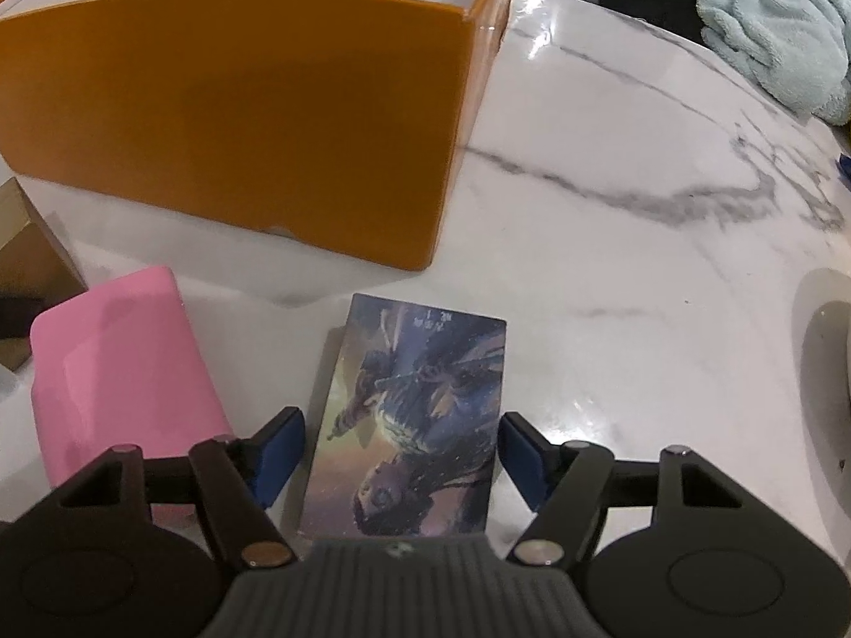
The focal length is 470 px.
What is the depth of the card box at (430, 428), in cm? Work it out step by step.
True span ≈ 5.1 cm
Opposite edges: (322, 415), (496, 437)
Apparent span = √((496 − 322)² + (437 − 415)²) = 175 px
Distance = focal length × true span / apparent span = 470 × 5.1 / 175 = 13.7 cm
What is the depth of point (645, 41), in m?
0.358
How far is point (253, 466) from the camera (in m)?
0.099
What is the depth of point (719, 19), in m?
0.360
